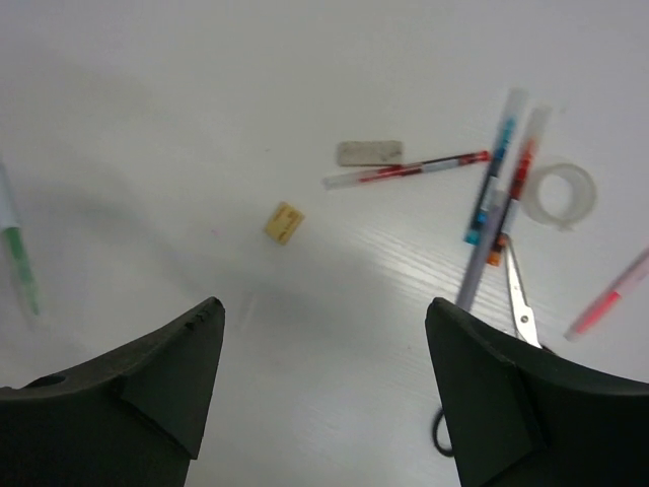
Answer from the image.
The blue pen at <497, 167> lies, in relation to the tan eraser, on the right side of it in the image.
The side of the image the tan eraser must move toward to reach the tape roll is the right.
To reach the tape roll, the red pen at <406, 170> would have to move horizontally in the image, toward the right.
